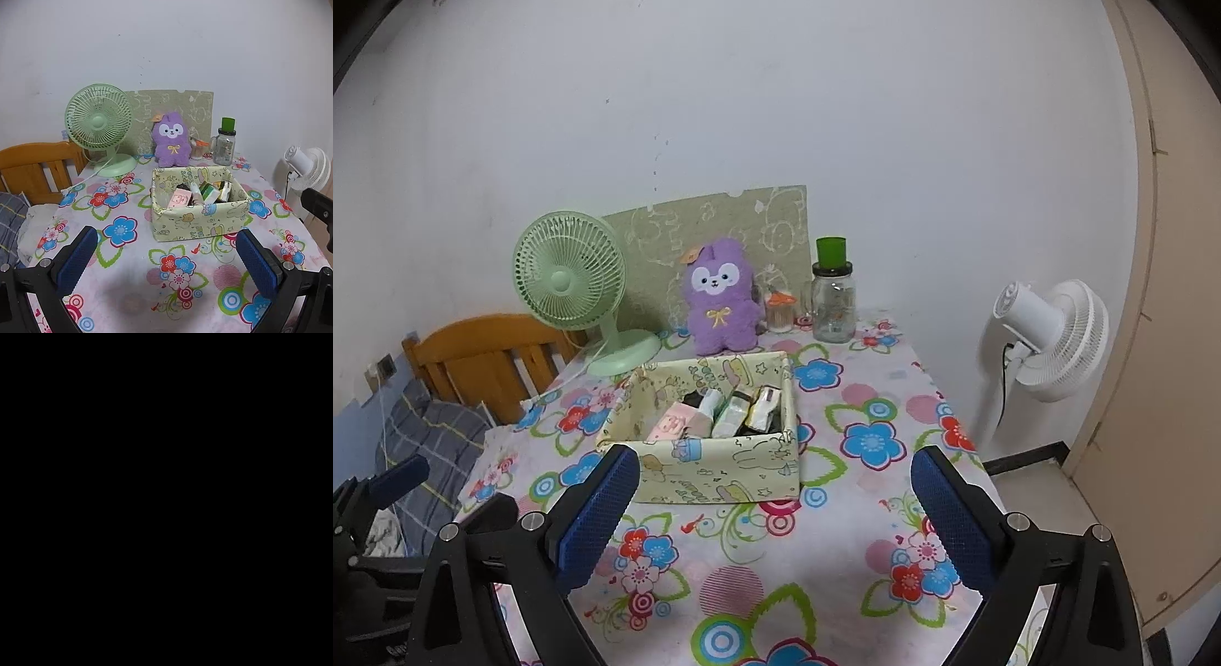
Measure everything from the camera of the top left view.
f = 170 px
The plush toy at pixel (171, 138) closer than 380 mm to the lens? (Y/N) Answer: N.
Which is nearer to the camera, would you say: the green patterned board at pixel (191, 104) or the surface at (90, 228)? Use a full sentence. Answer: Looking at the green patterned board at pixel (191, 104) and the surface at (90, 228), the camera sits closer to the surface at (90, 228).
distance camera the pink carton at pixel (179, 199)
Use a full sentence. Answer: The pink carton at pixel (179, 199) has a depth from the camera of 360 mm.
Quick check: how far is the surface at (266, 124) from the table at pixel (136, 293)? Use a full sentence. Answer: Going straight from the surface at (266, 124) to the table at pixel (136, 293) covers 861 mm.
Which is nearer in depth, the table at pixel (136, 293) or the green fan at pixel (99, 125)? Use a full sentence. Answer: Of the two, the table at pixel (136, 293) and the green fan at pixel (99, 125), the one nearest the camera is the table.
